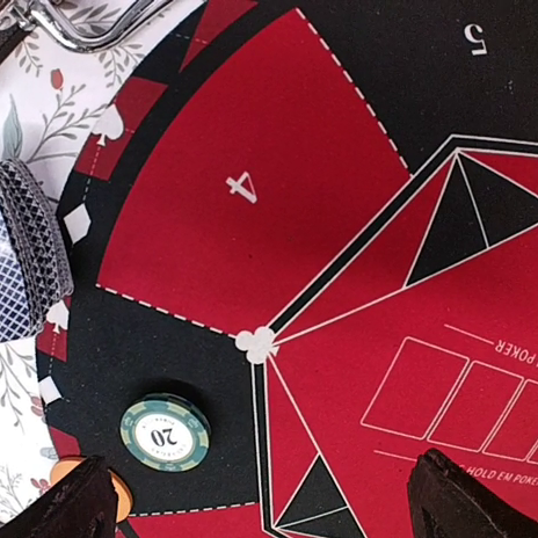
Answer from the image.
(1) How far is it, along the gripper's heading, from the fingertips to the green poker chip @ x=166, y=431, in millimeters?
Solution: approx. 52 mm
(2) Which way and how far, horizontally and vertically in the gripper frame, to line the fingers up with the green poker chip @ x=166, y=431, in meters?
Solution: 0.040 m left and 0.040 m down
